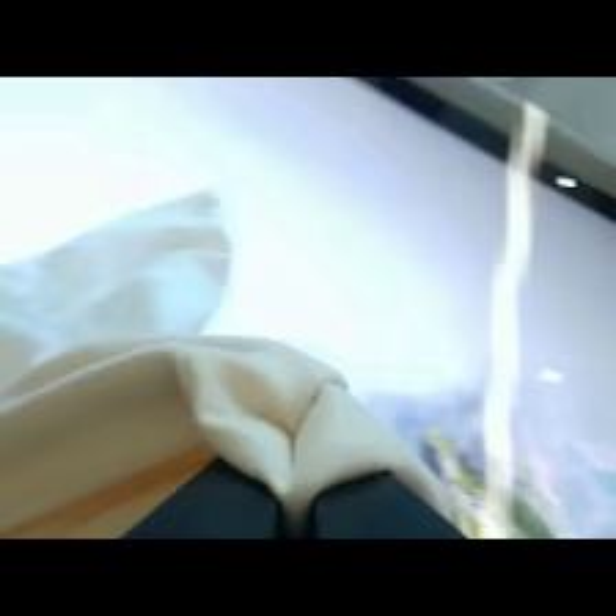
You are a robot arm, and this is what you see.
<question>The spot at <287, 259> or the spot at <501, 160>: which one is nearer the camera?
A: the spot at <287, 259>
B: the spot at <501, 160></question>
<answer>A</answer>
<question>Range to the spot at <446, 383>?
A: 30.0 inches
B: 15.7 inches</question>
<answer>A</answer>
<question>How far into the scene is the spot at <606, 199>, counting from the camera?
A: 82.7 inches
B: 39.8 inches</question>
<answer>B</answer>
<question>What distance is there between the spot at <589, 389> and the spot at <479, 435>?
A: 14.8 inches
B: 8.1 inches
C: 49.9 inches
D: 27.2 inches</question>
<answer>B</answer>
